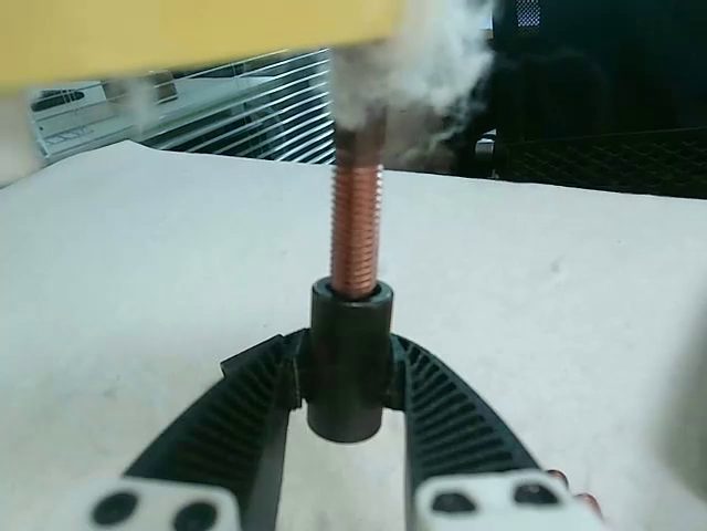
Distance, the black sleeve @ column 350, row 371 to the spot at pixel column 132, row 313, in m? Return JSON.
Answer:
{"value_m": 0.252}
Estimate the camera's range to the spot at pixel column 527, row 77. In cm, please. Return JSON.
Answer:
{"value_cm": 71.0}
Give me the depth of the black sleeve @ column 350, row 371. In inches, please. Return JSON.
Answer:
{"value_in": 4.6}
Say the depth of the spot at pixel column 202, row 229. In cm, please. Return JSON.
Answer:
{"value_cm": 42.4}
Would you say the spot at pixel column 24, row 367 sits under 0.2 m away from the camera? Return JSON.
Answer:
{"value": false}
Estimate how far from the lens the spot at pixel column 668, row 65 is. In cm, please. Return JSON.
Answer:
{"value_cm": 61.8}
